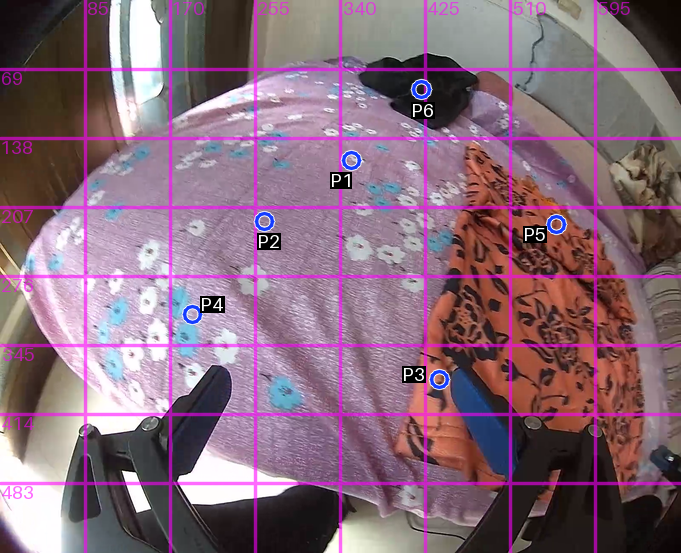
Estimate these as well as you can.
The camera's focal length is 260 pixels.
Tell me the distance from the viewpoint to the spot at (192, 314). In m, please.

0.168

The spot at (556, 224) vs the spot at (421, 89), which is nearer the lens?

spot at (556, 224)

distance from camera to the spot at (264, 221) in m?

0.209

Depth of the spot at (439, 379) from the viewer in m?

0.161

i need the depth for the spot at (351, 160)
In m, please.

0.295

